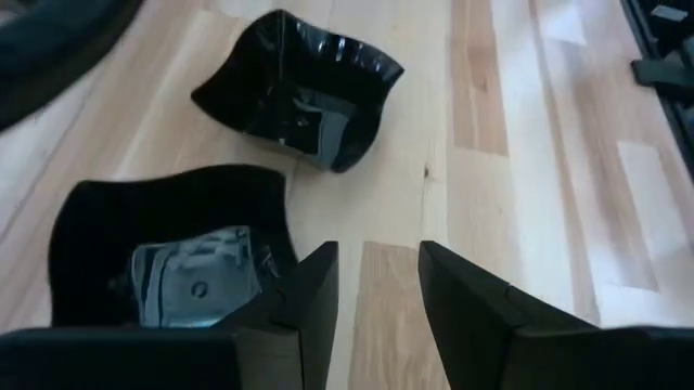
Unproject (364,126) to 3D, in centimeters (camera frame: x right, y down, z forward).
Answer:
(0.9, -4.1, 20.1)

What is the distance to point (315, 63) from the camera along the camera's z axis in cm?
21.0

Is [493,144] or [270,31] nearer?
[270,31]

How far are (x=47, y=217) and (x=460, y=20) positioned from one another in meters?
0.30

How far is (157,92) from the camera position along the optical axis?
0.20 m

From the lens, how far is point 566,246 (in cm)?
20.0

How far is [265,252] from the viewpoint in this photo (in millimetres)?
166

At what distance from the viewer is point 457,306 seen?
78 mm

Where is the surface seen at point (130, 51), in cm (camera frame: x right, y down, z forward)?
(-13.1, -8.9, 20.8)

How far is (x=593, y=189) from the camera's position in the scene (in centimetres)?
22.2

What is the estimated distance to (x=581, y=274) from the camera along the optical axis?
19.4cm

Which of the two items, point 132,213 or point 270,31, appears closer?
point 132,213

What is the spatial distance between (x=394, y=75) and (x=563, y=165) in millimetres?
126

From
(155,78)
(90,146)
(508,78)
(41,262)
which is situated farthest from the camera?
(508,78)

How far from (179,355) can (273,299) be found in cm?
3.3

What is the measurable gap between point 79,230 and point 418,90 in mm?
200

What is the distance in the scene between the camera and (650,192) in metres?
0.23

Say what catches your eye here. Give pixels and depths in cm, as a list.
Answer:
- square plate (174, 248): 16.1 cm
